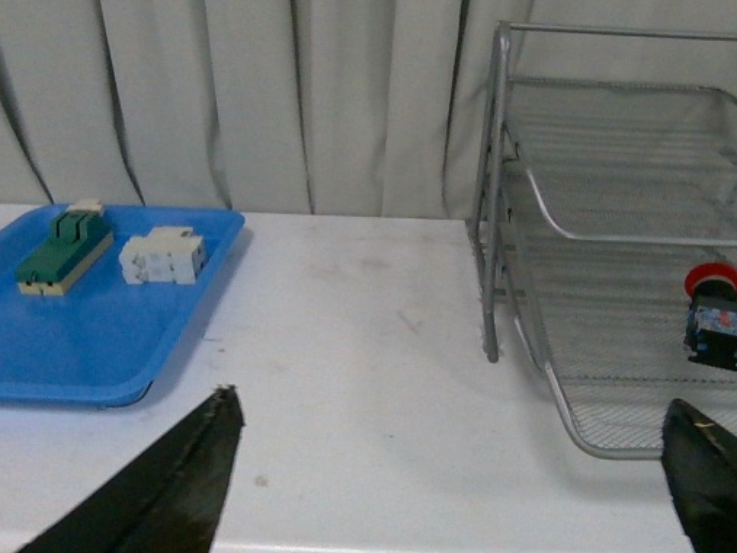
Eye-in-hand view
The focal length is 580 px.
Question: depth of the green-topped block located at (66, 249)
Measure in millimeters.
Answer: 643 mm.

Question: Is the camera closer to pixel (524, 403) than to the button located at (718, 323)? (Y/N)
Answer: N.

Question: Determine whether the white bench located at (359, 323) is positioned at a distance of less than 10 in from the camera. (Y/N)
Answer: N.

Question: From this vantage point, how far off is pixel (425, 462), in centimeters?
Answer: 41.6 cm.

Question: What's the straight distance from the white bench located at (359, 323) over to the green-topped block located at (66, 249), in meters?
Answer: 0.342 m.

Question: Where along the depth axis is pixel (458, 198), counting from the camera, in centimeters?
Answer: 72.5 cm.

